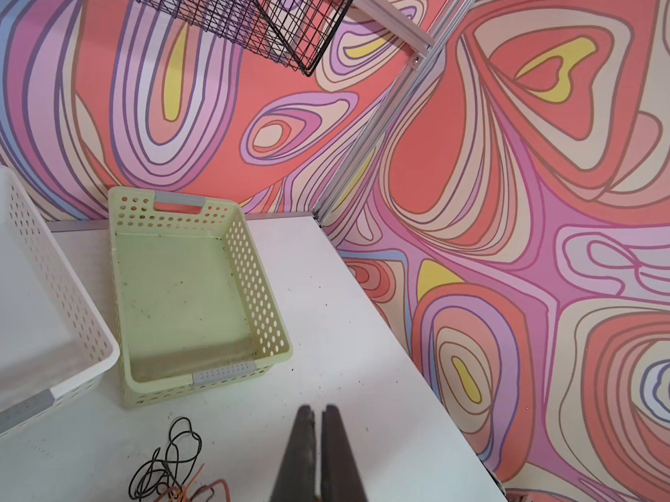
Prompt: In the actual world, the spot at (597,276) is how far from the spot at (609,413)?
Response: 8.4 inches

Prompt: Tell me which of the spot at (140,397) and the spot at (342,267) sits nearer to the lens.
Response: The spot at (140,397)

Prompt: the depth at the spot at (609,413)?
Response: 22.4 inches

